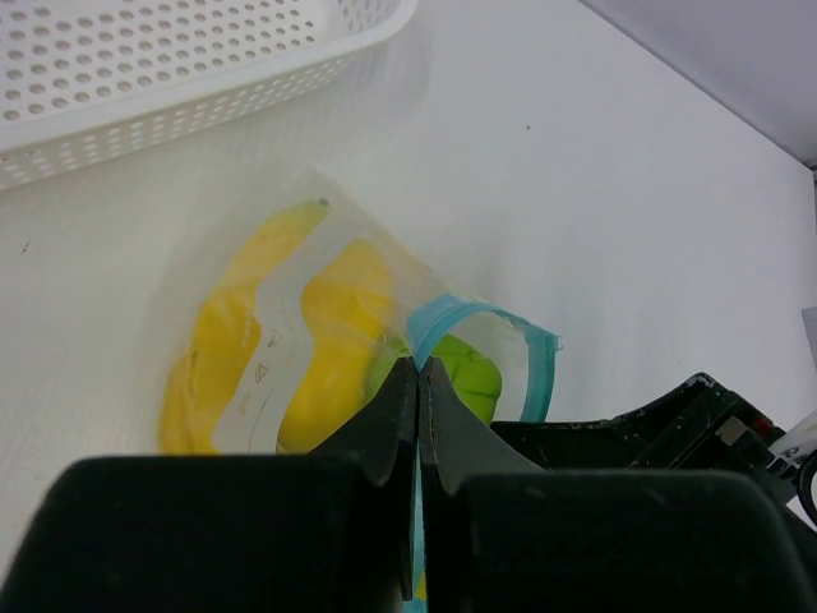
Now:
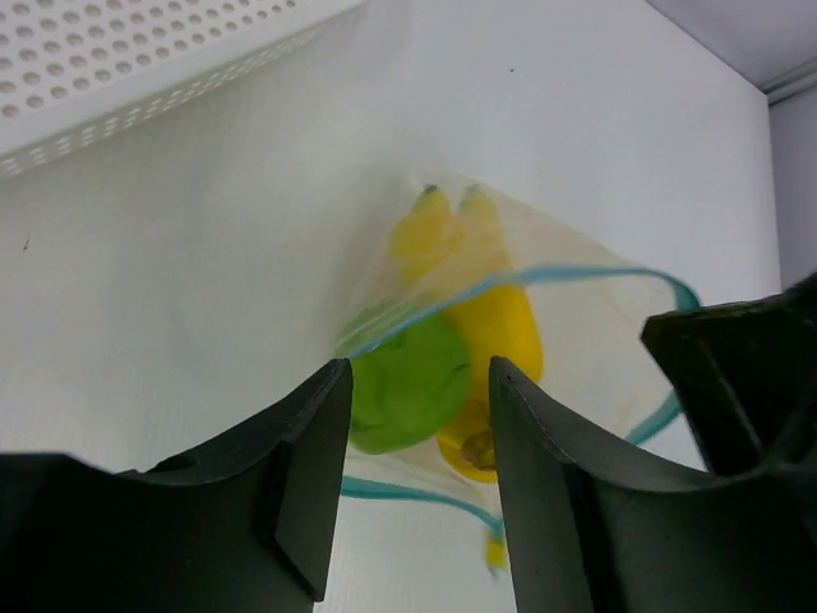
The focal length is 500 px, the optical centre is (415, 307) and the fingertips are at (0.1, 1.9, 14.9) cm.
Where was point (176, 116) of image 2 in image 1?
[186, 146]
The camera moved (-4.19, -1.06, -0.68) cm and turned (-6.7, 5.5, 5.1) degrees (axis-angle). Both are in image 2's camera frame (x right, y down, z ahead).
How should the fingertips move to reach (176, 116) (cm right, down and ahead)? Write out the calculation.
Same point in image 1: (186, 146)
Lens distortion: small
With the camera's turn undone = (186, 146) rotated by (6.7, -5.5, -5.1) degrees = (95, 94)
Disparity in x = 95 − 176 = -81 px
Pixels from centre = 95 − 415 = -320 px
Depth = (focal length × move right − pixels from centre × move ahead) / disparity = (500 × (-4.19) − (-320) × (-0.68)) / (-81) = (-2095 − 217.6) / (-81) = -2312.6 / (-81) = 28.6 cm
Right of the camera = (x − centre x) × depth / focal length = (176 − 415) × 28.6 / 500 = -13.7 cm
Down from the camera = (y − centre y) × depth / focal length = (116 − 307) × 28.6 / 500 = -10.9 cm
Offset = (right, down, depth) − fingertips = (-13.7, -10.9, 28.6) − (0.1, 1.9, 14.9) = (-13.8, -12.8, 13.7) cm
Between the fingers? no
